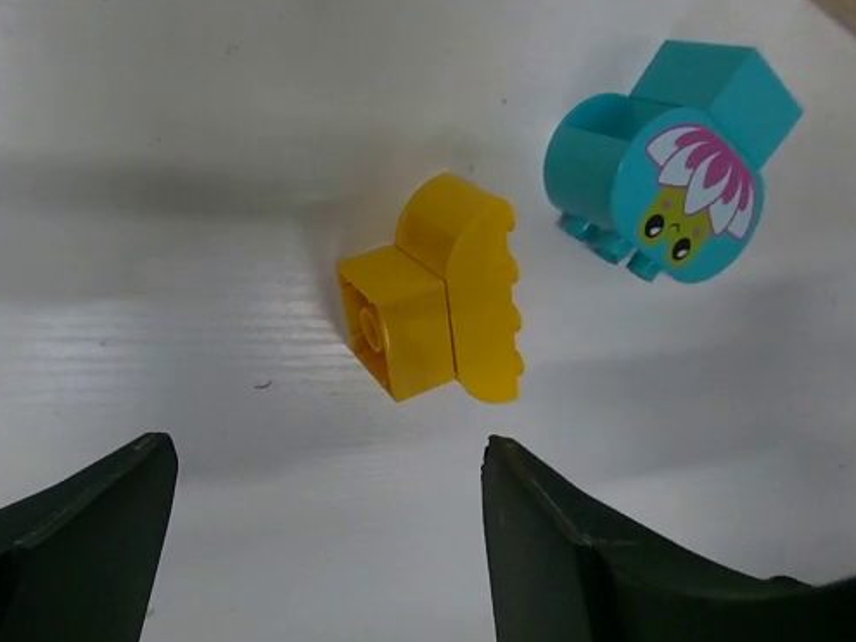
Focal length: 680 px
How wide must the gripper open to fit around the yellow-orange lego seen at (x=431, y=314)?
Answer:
48 millimeters
